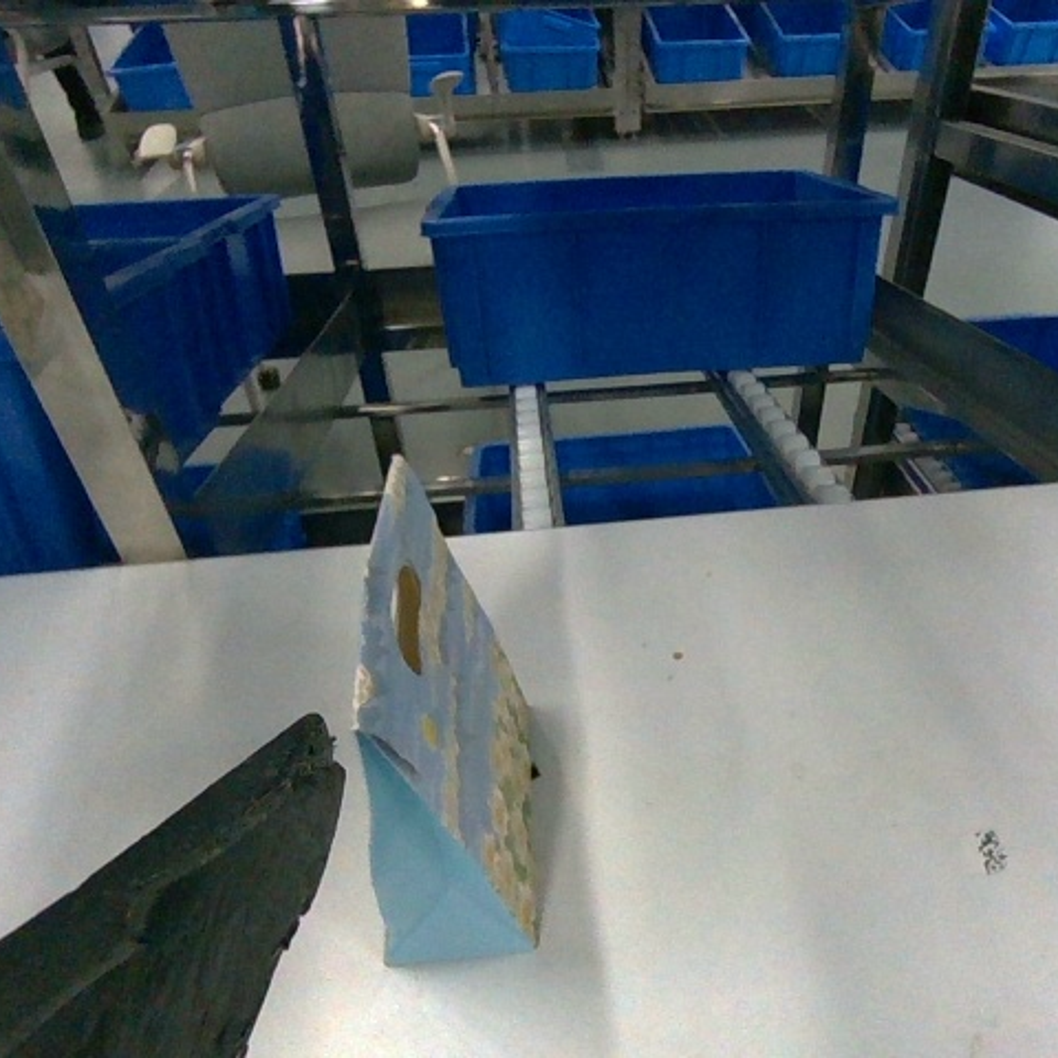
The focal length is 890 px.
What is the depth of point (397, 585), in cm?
28.0
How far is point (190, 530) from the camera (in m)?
0.517
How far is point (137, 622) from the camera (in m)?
0.482
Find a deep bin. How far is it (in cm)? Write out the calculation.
Position in the image: (750, 307)
Edges: (440, 287), (874, 262)
Size in the image = √((874 - 440)² + (287 - 262)²) = 435 px
Real size ≈ 43.3 cm
Depth = focal length × real size / size in the image = 890 × 43.3 / 435 = 88.6 cm
